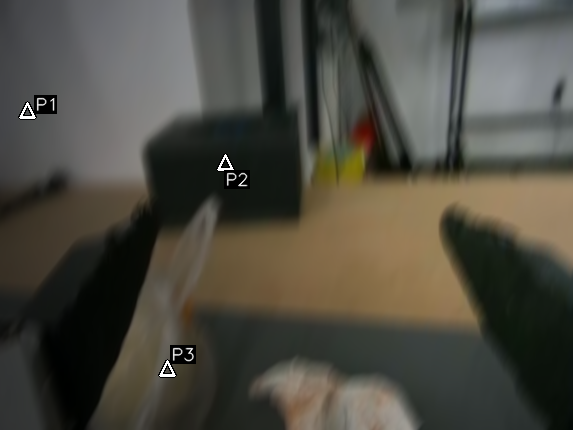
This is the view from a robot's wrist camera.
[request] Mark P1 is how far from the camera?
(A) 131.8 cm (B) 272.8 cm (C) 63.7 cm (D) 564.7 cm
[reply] (C)
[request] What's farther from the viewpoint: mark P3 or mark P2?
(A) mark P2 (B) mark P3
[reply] (A)
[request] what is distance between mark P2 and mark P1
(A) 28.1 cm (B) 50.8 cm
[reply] (B)
